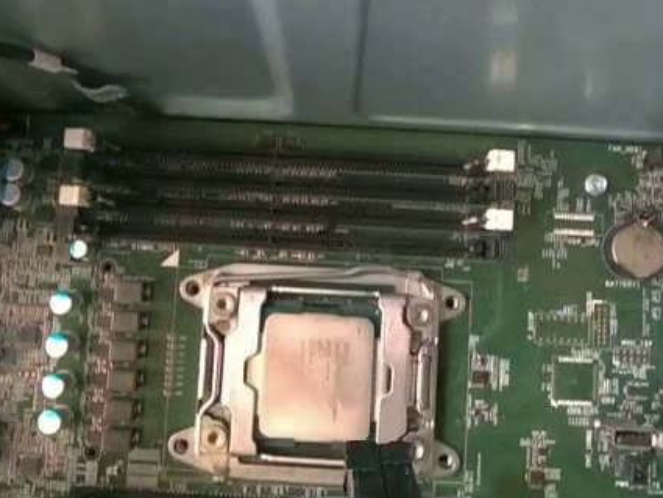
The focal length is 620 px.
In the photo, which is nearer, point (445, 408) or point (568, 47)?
point (568, 47)

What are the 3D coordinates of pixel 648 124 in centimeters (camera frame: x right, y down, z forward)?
(11.1, -4.4, 21.2)

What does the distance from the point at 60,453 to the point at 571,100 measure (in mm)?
212

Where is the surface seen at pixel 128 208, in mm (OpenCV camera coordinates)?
(-74, -15, 226)

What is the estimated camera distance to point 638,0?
0.422ft

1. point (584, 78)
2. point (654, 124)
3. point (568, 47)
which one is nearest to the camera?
point (568, 47)

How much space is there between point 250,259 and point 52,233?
0.074 m

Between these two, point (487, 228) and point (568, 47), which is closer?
point (568, 47)

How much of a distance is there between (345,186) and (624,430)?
0.127 m

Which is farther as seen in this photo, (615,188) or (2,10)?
(615,188)

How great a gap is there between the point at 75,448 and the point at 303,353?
8.9 centimetres

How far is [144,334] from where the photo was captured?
224mm

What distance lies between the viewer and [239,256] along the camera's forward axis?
22.7 centimetres

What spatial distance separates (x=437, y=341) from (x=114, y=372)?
0.113 metres

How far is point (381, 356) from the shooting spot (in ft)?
0.708

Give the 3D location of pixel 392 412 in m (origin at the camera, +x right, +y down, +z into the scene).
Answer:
(0.021, 0.056, 0.214)

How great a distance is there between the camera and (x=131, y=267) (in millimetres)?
227

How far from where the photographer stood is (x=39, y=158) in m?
0.230

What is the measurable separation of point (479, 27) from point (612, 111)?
80mm

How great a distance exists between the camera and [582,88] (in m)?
0.183

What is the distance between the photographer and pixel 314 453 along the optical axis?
0.219m

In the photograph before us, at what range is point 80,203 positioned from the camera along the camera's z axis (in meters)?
0.212

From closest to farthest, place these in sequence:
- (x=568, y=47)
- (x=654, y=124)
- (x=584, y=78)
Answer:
(x=568, y=47) → (x=584, y=78) → (x=654, y=124)
